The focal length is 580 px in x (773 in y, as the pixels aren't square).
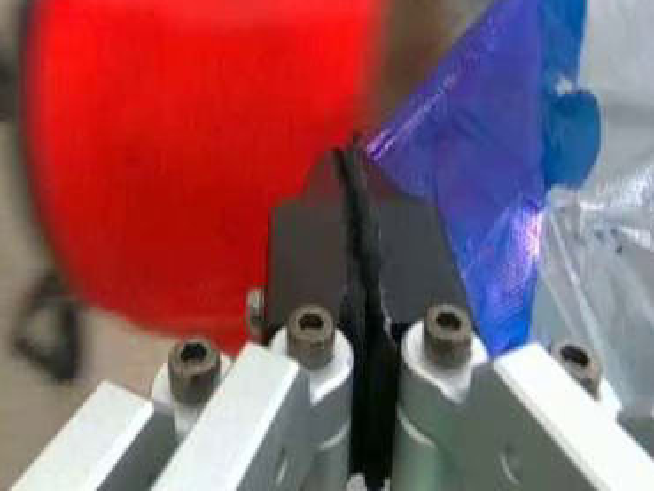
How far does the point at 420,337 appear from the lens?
0.097 metres

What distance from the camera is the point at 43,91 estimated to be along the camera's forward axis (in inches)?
8.38

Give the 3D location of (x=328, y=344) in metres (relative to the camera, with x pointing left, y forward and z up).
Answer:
(0.000, 0.092, -0.012)

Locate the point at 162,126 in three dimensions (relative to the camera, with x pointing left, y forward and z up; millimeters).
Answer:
(59, 198, 32)

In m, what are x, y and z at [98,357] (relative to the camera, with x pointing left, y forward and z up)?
(0.183, 0.450, -0.066)

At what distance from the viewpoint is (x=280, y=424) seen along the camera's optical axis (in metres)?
0.078

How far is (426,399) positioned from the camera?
9.3 centimetres

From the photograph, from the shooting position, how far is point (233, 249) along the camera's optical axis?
204 mm

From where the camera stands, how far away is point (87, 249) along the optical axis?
0.735ft

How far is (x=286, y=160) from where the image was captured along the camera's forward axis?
188 mm

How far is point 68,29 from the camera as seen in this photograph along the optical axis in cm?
20.7

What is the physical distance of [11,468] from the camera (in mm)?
370

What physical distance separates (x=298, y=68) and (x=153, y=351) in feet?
1.206

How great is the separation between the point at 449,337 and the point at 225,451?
0.039 meters
